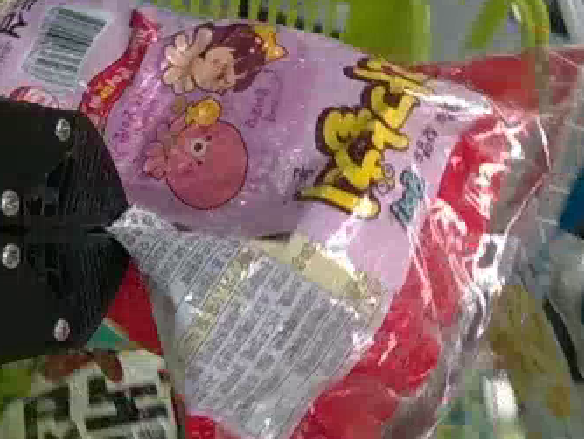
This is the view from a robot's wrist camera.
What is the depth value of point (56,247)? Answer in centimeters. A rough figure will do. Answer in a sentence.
By my estimate, point (56,247) is 15 cm from the camera.
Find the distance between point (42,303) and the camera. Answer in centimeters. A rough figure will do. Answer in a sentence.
In this image, the depth of point (42,303) is roughly 15 cm.
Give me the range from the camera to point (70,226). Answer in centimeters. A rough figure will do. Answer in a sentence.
Along the camera's viewing axis, point (70,226) is 16 cm out.
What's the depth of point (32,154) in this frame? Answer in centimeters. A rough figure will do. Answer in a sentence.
The estimated depth of point (32,154) from the camera is 14 cm.
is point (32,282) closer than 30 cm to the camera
Yes.
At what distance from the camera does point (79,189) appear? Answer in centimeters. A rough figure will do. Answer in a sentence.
The depth of point (79,189) is 16 cm.
